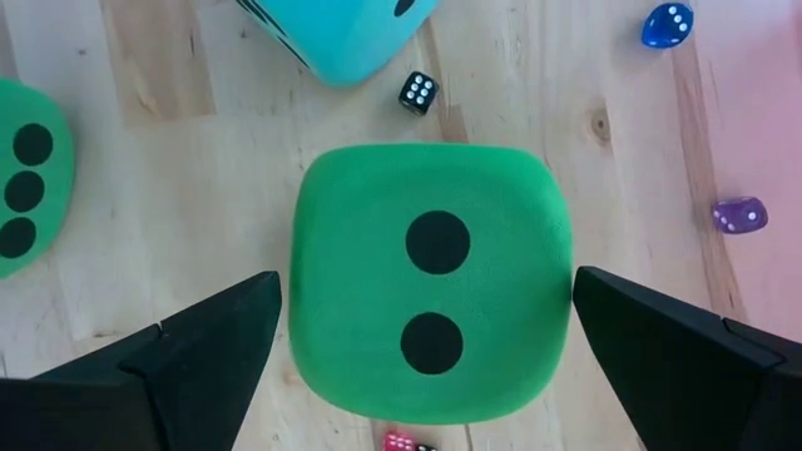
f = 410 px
**From the hand camera, give the bright green foam die at (429,291)'s vertical offset from the gripper centerline.**
1 millimetre up

